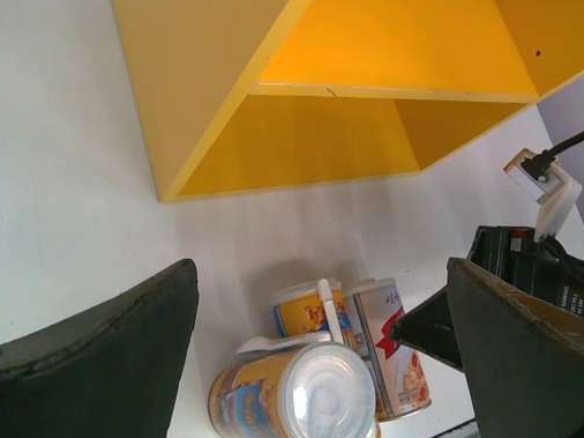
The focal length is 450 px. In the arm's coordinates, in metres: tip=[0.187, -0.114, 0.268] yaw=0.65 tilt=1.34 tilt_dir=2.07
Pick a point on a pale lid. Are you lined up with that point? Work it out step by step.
Pale lid: pixel (328, 391)
Spot straight below the gripper: (153, 354)
Error right in the picture ≈ 0.078 m
Error up in the picture ≈ -0.032 m
Picture right, in the arm's axes = (cos(yaw), sin(yaw)) = (cos(0.65), sin(0.65)) = (0.796, 0.605)
Picture up, in the arm's axes = (-sin(yaw), cos(yaw)) = (-0.605, 0.796)
Move = error right × picture right + error up × picture up = 0.078 × (0.796, 0.605) + (-0.032) × (-0.605, 0.796) = (0.081, 0.022) m
New position = tip + move = (0.187, -0.114) + (0.081, 0.022) = (0.268, -0.092) m
Distance to move = √(0.081² + 0.022²) = 0.084 m
Lined up (within 0.02 m)? 0.084 ≥ 0.02, so no
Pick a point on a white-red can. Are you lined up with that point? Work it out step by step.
White-red can: pixel (374, 299)
Spot straight below the gripper: (153, 354)
Error right in the picture ≈ 0.176 m
Error up in the picture ≈ 0.052 m
Picture right, in the arm's axes = (cos(yaw), sin(yaw)) = (cos(0.65), sin(0.65)) = (0.796, 0.605)
Picture up, in the arm's axes = (-sin(yaw), cos(yaw)) = (-0.605, 0.796)
Move = error right × picture right + error up × picture up = 0.176 × (0.796, 0.605) + 0.052 × (-0.605, 0.796) = (0.109, 0.148) m
New position = tip + move = (0.187, -0.114) + (0.109, 0.148) = (0.296, 0.034) m
Distance to move = √(0.109² + 0.148²) = 0.184 m
Lined up (within 0.02 m)? 0.184 ≥ 0.02, so no
